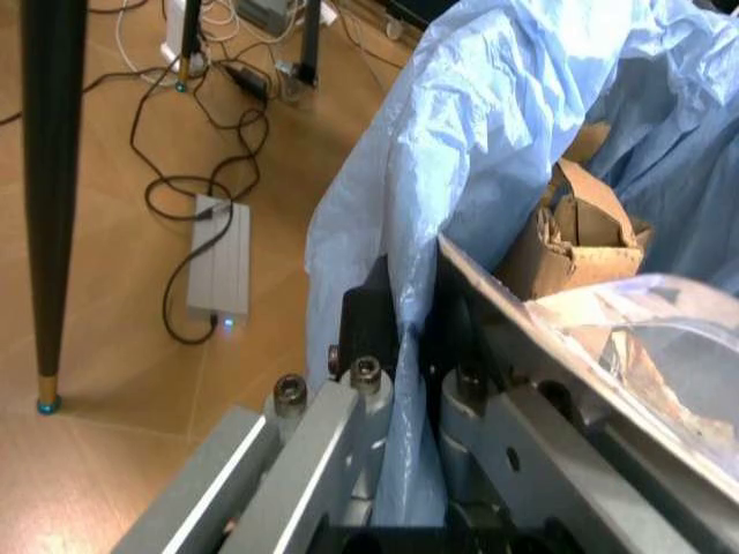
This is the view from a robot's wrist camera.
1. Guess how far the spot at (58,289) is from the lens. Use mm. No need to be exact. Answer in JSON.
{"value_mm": 479}
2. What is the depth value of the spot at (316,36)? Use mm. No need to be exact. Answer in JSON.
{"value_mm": 1320}
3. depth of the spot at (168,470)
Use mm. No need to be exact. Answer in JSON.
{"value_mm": 681}
